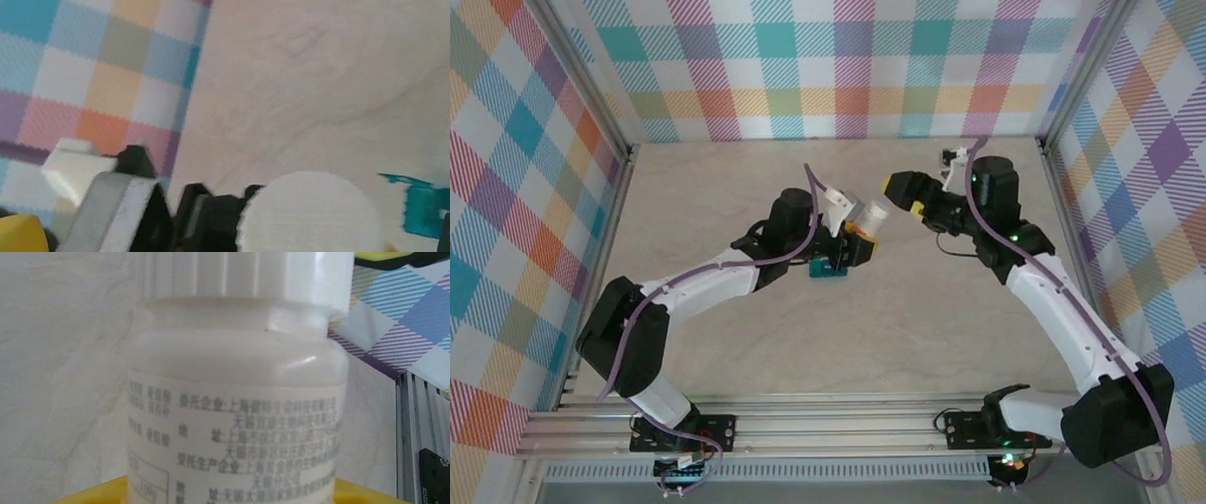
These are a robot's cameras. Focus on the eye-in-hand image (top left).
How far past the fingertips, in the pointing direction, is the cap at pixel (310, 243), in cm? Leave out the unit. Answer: 2.2
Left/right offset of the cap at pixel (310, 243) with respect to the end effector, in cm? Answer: right: 1.9
